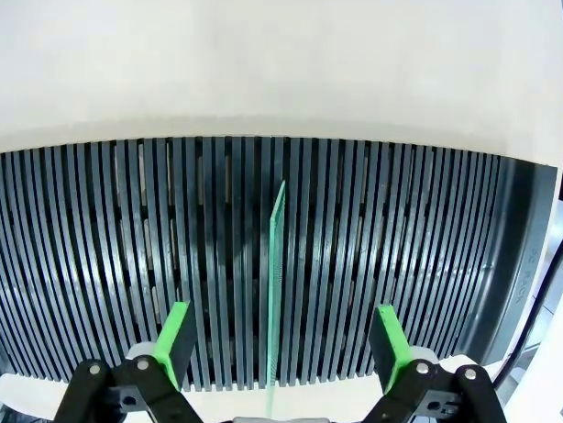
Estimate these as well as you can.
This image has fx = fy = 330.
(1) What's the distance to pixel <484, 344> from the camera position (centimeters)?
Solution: 23.0
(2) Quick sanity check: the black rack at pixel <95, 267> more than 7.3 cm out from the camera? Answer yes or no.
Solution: yes
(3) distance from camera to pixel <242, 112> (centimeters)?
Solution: 18.8
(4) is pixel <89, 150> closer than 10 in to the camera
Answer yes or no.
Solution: yes
